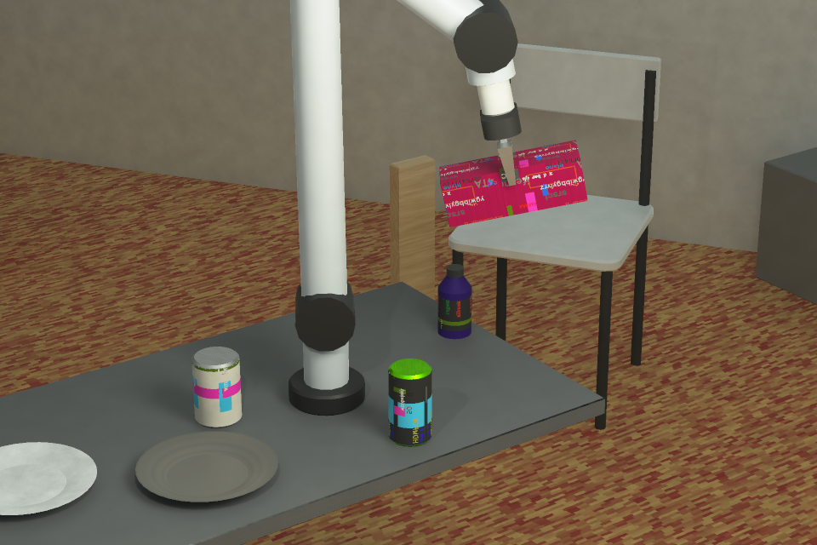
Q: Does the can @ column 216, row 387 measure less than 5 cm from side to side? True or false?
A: False.
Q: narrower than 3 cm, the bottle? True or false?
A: False.
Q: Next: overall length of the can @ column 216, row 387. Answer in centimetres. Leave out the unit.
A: 13
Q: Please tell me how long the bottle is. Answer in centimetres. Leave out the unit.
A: 13
